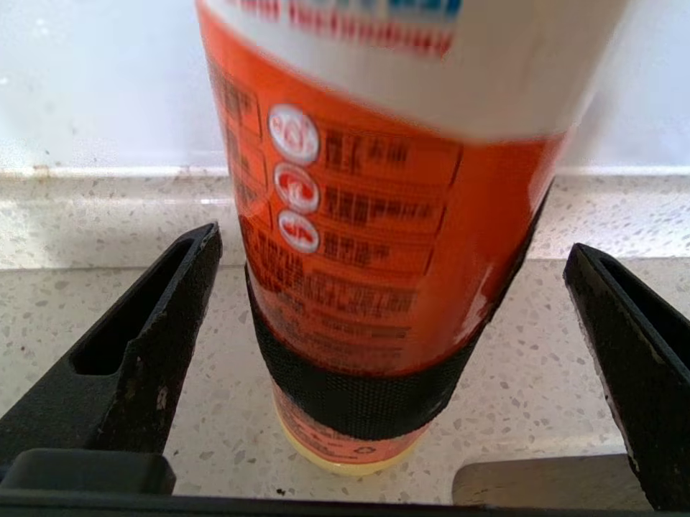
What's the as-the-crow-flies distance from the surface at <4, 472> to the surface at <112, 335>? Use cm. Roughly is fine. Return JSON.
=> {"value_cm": 3}
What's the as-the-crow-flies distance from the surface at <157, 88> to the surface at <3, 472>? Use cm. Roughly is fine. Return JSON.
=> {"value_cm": 14}
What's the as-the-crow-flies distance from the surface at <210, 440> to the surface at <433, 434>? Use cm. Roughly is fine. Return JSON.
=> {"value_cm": 8}
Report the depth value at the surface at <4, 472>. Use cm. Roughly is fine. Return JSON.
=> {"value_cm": 6}
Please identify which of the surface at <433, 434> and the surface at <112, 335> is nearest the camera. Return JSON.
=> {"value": "surface at <112, 335>"}
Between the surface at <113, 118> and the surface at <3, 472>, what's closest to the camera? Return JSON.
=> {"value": "surface at <3, 472>"}
